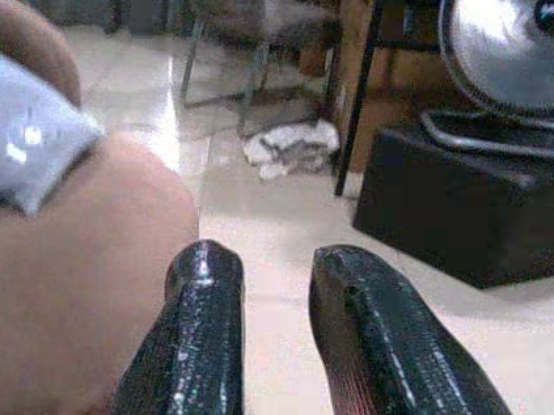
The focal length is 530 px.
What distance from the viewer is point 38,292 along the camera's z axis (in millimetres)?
591

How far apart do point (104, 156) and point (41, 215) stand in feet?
0.638

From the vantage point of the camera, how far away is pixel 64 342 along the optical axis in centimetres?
55.1

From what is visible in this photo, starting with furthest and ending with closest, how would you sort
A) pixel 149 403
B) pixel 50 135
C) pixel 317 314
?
pixel 50 135 → pixel 317 314 → pixel 149 403

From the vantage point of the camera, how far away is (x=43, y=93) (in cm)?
79.8

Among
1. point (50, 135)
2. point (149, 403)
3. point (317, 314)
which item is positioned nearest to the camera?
point (149, 403)

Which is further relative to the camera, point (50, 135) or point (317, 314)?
point (50, 135)

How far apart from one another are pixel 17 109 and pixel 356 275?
0.782 meters

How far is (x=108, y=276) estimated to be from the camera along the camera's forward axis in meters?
0.634

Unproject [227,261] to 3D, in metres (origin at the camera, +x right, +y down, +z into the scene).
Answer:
(-0.009, 0.009, 0.092)

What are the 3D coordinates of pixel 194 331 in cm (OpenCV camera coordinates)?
(-1.0, 1.5, 6.5)

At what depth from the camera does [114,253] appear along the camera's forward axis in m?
0.672

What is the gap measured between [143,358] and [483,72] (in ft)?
4.131

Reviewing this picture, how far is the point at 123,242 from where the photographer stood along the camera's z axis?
2.280 feet

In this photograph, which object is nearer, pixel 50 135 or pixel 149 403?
pixel 149 403

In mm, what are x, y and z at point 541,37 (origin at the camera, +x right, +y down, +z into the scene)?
(544, -351, 1143)

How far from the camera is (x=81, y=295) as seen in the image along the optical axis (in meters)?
0.601

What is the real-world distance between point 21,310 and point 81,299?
2.60 inches

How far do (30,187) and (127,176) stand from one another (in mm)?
159

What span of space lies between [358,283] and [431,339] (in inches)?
0.57

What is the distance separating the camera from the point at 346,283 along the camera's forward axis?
79mm

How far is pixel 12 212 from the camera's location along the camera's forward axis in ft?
2.329
